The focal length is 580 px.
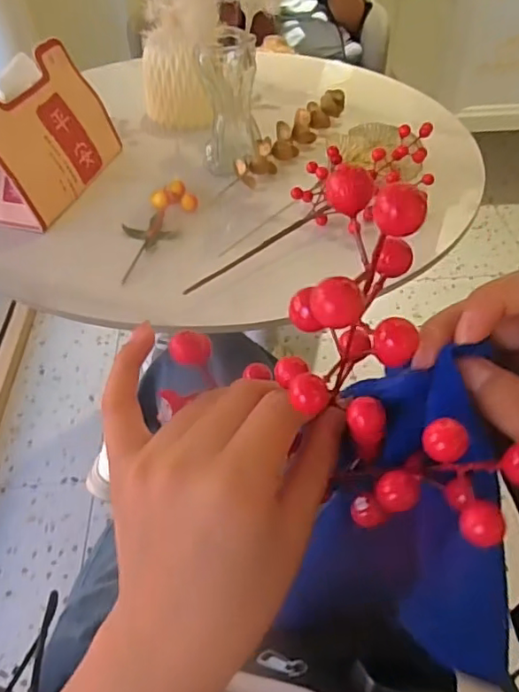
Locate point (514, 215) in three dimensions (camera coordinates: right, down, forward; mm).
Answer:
(830, -425, 1884)

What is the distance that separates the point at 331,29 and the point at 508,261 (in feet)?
2.802

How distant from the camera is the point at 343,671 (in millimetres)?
326

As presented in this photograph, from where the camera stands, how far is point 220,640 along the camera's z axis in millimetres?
205

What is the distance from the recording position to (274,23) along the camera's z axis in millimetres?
1248

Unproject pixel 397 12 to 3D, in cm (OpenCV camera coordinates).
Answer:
(47.9, -115.9, 200.0)

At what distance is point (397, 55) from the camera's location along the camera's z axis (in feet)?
6.873

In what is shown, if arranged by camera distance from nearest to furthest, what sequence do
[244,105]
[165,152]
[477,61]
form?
1. [244,105]
2. [165,152]
3. [477,61]

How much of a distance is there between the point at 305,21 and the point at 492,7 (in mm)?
643

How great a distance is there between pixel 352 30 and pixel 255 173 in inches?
33.21

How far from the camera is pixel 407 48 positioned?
2.058 metres

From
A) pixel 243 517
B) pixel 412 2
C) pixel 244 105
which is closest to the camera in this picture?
pixel 243 517

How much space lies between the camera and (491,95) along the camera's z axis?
174.0cm

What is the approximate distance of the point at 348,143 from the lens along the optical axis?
0.733 meters

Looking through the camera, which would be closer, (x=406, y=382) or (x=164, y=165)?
(x=406, y=382)

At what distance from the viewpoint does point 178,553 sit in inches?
7.78

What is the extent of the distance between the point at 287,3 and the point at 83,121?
773mm

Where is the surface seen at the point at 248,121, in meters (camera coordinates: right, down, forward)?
(-0.013, -0.270, 0.696)

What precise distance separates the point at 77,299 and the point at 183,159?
11.18 inches

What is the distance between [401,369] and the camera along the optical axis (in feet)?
0.723

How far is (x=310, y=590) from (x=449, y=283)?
1.443m

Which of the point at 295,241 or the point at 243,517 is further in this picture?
the point at 295,241

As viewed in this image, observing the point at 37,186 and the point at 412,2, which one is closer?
the point at 37,186
